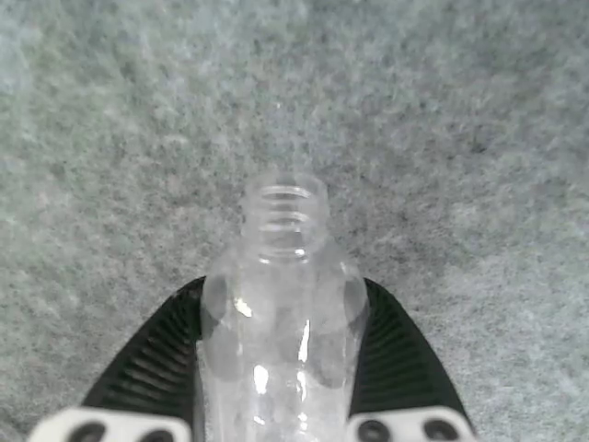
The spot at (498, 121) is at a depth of 11.1 cm.
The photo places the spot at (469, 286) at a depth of 13.2 cm.
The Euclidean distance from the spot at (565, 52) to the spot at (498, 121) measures 2.2 cm.
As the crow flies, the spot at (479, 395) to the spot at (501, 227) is 6.7 cm.
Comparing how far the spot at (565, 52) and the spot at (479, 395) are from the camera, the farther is the spot at (479, 395).
